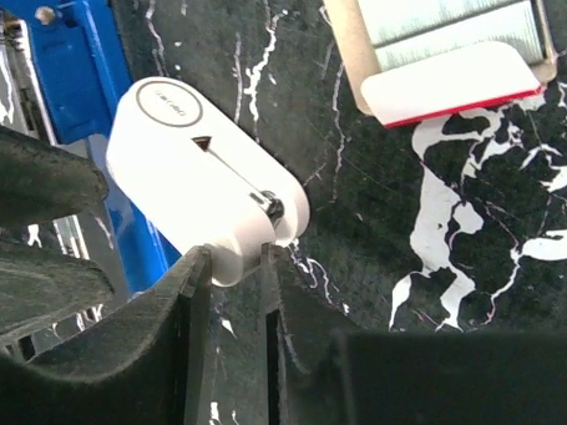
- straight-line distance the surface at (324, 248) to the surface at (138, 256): 3.1 inches
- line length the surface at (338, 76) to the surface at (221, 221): 1.9 inches
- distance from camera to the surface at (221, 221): 5.7 inches
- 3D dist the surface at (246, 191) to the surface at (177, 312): 2.3 inches
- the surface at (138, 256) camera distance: 8.2 inches
